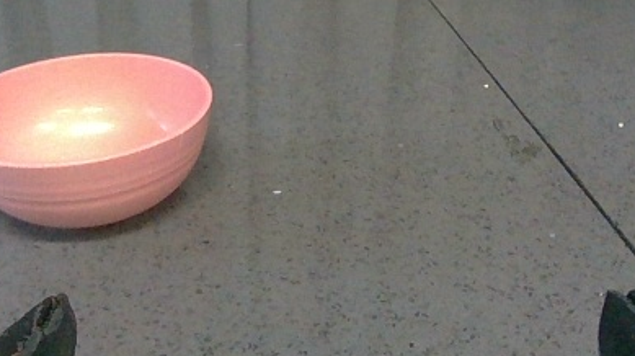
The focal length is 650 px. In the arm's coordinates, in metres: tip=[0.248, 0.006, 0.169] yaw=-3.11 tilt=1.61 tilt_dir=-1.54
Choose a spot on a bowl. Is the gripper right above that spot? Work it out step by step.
Bowl: at (75, 139)
Going straight down, the gripper lands: below the picture
Offset right in the picture ≈ -0.126 m
Offset up in the picture ≈ 0.274 m
Picture right, in the arm's axes = (cos(yaw), sin(yaw)) = (cos(-3.11), sin(-3.11)) = (-1.000, -0.032)
Picture up, in the arm's axes = (-sin(yaw), cos(yaw)) = (0.032, -1.000)
Move = offset right × picture right + offset up × picture up = -0.126 × (-1.000, -0.032) + 0.274 × (0.032, -1.000) = (0.135, -0.270) m
New position = tip + move = (0.248, 0.006) + (0.135, -0.270) = (0.383, -0.264) m
Length of the move = √(0.135² + (-0.270)²) = 0.302 m
Lined up (within 0.02 m)? 0.302 ≥ 0.02, so no
